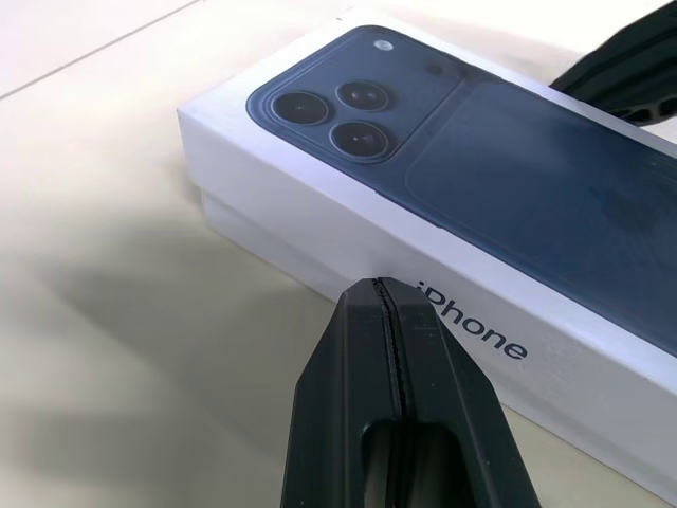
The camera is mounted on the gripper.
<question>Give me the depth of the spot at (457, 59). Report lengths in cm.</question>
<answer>13.6</answer>
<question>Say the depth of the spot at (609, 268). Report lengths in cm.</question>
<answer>9.0</answer>
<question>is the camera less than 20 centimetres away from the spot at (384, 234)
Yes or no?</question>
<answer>Yes.</answer>
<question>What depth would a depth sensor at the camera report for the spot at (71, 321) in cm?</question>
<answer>10.9</answer>
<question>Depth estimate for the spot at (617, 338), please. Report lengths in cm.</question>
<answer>7.9</answer>
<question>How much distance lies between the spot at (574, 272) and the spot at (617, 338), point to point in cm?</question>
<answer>1.5</answer>
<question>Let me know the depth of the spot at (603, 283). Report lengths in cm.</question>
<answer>8.7</answer>
